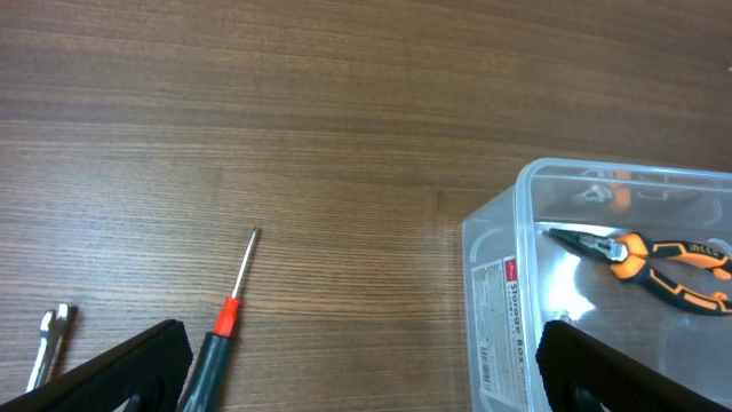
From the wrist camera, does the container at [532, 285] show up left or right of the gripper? Right
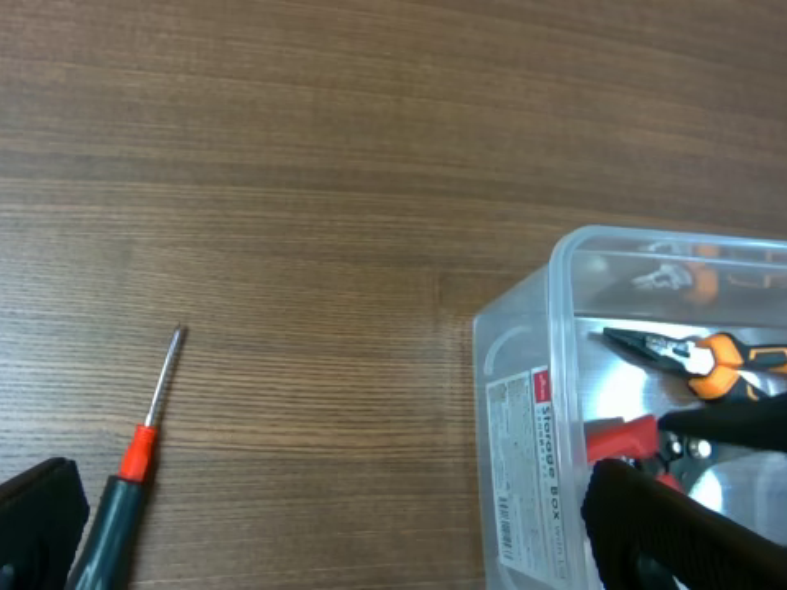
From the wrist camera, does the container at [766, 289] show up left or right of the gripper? Right
